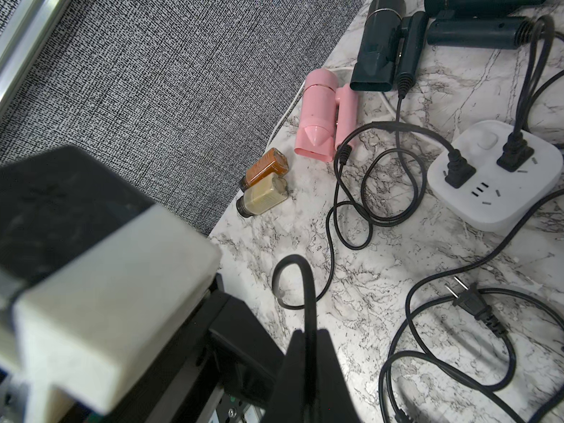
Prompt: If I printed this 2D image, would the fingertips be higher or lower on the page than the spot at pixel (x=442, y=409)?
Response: Higher

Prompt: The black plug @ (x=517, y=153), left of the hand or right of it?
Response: Right

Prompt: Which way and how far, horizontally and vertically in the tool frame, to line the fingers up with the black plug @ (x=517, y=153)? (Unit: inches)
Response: Right by 7.6 inches, up by 1.2 inches

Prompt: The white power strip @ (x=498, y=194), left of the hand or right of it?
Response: Right

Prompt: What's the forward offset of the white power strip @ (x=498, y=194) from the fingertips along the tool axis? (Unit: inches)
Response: 6.5 inches

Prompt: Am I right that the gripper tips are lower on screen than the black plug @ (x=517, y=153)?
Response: Yes

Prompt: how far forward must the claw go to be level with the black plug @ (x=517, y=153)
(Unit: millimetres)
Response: 166 millimetres

